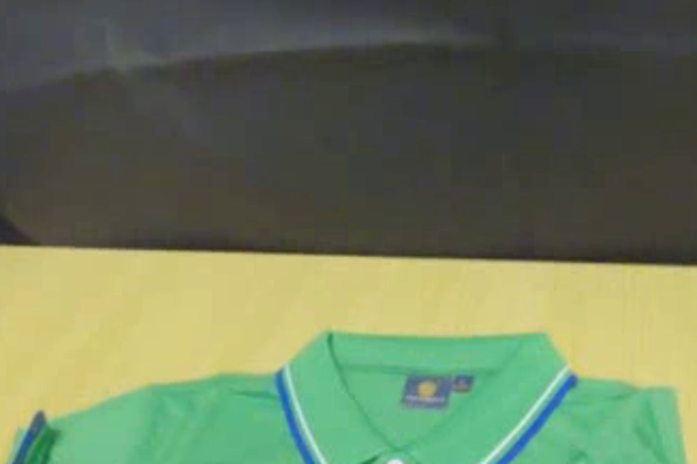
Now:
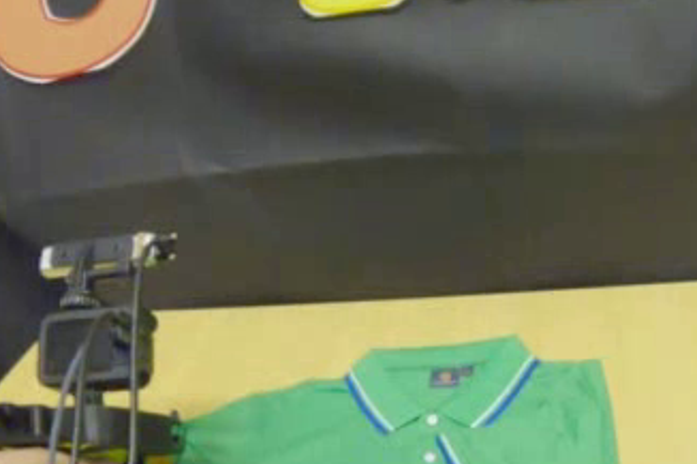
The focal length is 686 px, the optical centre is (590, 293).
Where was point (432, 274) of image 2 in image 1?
[434, 228]
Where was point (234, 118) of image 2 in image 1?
out of view
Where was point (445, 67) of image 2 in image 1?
out of view
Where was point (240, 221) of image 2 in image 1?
[177, 138]
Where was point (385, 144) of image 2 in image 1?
[379, 32]
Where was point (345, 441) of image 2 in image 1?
out of view
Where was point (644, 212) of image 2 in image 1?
out of view
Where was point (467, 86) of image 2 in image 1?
out of view
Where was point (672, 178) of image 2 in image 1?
out of view
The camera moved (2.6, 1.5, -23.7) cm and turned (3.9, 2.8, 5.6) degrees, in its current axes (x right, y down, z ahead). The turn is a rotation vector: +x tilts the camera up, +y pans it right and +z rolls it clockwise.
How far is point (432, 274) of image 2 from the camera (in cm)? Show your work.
Match in image 1: (434, 228)
Lens distortion: too large to triangulate
Depth by eye: about 75.6 cm
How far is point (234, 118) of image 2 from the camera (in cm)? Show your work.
Match in image 1: out of view, so can't triangulate
Depth by eye: about 63.1 cm
